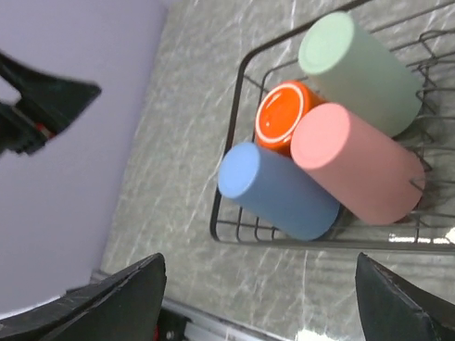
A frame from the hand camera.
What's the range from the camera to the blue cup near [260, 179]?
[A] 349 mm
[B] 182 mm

A

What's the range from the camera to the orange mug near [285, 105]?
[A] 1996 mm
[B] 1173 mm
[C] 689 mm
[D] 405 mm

D

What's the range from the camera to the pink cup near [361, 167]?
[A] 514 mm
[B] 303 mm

B

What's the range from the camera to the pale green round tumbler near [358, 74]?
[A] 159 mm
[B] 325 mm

B

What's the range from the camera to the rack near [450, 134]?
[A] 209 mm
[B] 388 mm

B

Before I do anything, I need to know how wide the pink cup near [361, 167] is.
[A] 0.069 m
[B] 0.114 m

A

